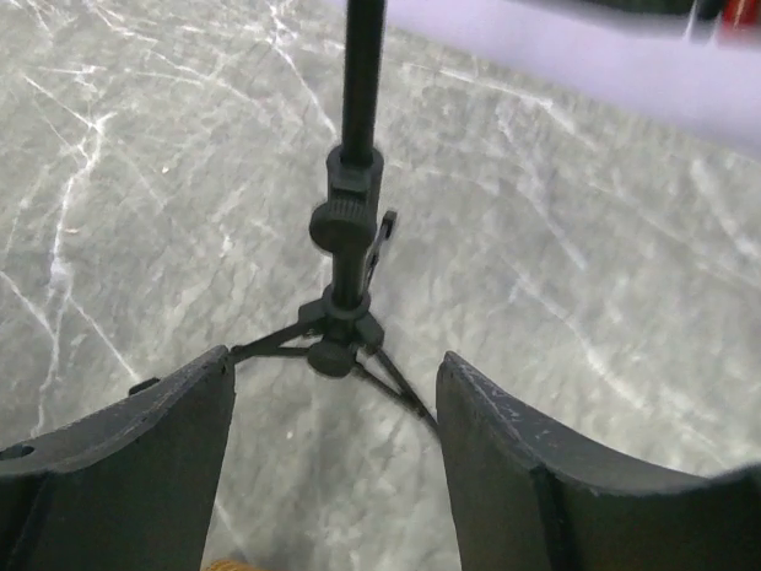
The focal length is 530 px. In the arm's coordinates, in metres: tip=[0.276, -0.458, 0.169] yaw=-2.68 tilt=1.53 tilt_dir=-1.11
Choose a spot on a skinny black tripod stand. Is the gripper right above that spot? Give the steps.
Skinny black tripod stand: at (339, 324)
Spot straight below the gripper: (323, 504)
Error right in the picture ~ 0.003 m
Error up in the picture ~ 0.058 m
Picture right, in the arm's axes = (cos(yaw), sin(yaw)) = (cos(-2.68), sin(-2.68)) = (-0.895, -0.445)
Picture up, in the arm's axes = (-sin(yaw), cos(yaw)) = (0.445, -0.895)
Move = error right * picture right + error up * picture up = 0.003 * (-0.895, -0.445) + 0.058 * (0.445, -0.895) = (0.023, -0.053) m
New position = tip + move = (0.276, -0.458) + (0.023, -0.053) = (0.299, -0.511) m
Distance to move = sqrt(0.023**2 + (-0.053)**2) = 0.058 m
Lined up (within 0.02 m)? 0.058 >= 0.02, so no
